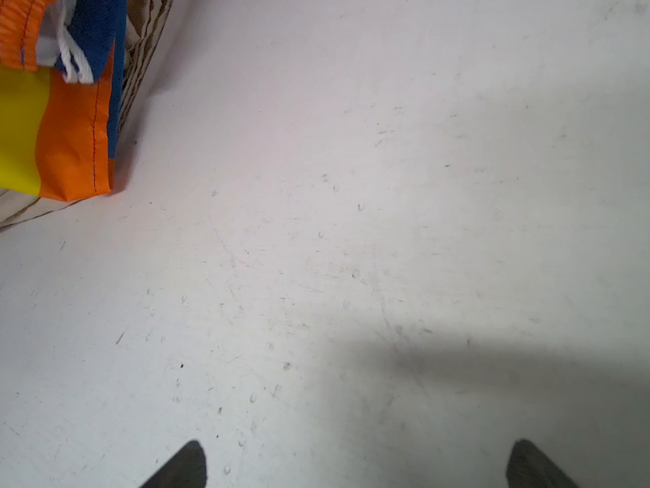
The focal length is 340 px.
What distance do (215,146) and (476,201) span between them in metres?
0.201

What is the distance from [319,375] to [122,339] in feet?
0.502

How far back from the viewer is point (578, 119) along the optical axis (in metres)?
0.131

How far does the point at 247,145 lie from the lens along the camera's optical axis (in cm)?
24.7

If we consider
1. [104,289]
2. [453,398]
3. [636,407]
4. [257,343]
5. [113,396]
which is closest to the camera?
[636,407]

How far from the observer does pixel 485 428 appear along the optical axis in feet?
0.344

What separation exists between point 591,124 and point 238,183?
0.194 m

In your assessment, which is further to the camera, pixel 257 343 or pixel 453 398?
pixel 257 343

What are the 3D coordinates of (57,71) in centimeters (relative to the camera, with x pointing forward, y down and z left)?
(30.2, -12.7, 21.1)

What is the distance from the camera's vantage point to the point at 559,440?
0.093 meters

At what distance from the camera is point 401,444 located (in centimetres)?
11.7

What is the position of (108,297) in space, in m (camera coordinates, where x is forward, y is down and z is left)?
(0.261, 0.037, 0.154)

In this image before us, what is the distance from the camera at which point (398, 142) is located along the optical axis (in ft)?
0.578

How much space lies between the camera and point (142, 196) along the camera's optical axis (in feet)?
0.975

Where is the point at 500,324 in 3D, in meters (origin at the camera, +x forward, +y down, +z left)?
(0.115, 0.027, -0.063)

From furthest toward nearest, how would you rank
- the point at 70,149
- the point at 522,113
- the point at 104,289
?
the point at 70,149
the point at 104,289
the point at 522,113

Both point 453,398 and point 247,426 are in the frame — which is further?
point 247,426

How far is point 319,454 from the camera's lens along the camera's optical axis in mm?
131

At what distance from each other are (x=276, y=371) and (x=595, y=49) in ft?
0.633

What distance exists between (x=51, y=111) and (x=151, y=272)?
16.4cm

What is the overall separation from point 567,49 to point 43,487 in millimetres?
355

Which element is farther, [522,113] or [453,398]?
[522,113]

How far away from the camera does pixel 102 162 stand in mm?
312
